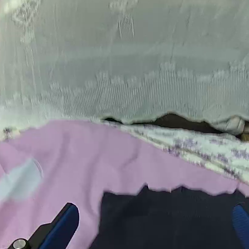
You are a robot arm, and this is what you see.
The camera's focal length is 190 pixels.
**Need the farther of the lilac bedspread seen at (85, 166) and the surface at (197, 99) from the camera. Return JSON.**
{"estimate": "surface at (197, 99)"}

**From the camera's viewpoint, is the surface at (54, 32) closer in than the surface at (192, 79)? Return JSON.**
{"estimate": false}

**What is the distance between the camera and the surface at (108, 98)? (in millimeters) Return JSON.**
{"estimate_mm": 675}

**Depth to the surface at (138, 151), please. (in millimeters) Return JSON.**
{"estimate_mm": 473}

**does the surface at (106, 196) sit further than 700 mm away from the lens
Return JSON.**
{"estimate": false}

